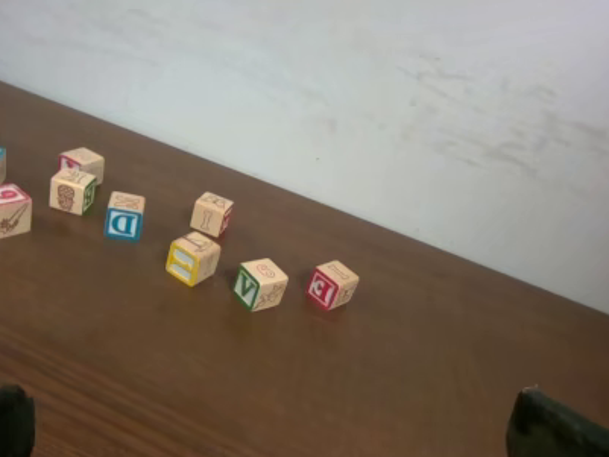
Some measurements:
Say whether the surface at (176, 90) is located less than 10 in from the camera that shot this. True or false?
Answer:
False.
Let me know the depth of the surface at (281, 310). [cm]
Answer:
Around 41.6 cm.
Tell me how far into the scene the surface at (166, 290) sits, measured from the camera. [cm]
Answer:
Around 38.7 cm.
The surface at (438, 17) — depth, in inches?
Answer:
Around 21.2 in.
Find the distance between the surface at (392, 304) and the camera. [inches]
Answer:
Around 19.1 in.
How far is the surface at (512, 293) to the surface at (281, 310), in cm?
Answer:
Around 32.0 cm.
